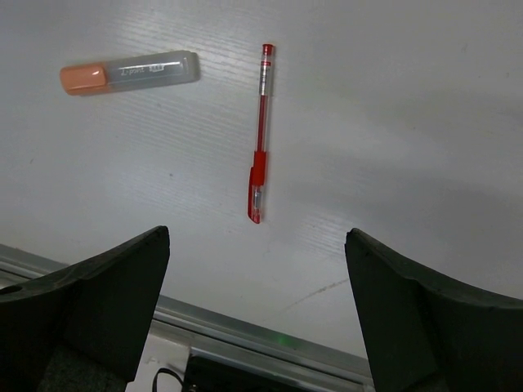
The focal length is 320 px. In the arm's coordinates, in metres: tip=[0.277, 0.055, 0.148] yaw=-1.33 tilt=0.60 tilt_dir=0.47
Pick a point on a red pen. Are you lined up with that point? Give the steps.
Red pen: at (257, 179)
Going straight down, the gripper lands at: (287, 170)
Offset right in the image ≈ -0.025 m
Offset up in the image ≈ -0.007 m
Image right, in the arm's axes = (cos(yaw), sin(yaw)) = (cos(-1.33), sin(-1.33)) = (0.238, -0.971)
Image up, in the arm's axes = (-sin(yaw), cos(yaw)) = (0.971, 0.238)
Move = offset right × image right + offset up × image up = -0.025 × (0.238, -0.971) + (-0.007) × (0.971, 0.238) = (-0.013, 0.023) m
Goal = tip + move = (0.277, 0.055) + (-0.013, 0.023) = (0.264, 0.078) m
Distance to move = √((-0.013)² + 0.023²) = 0.026 m
Lined up (within 0.02 m)? 0.026 ≥ 0.02, so no
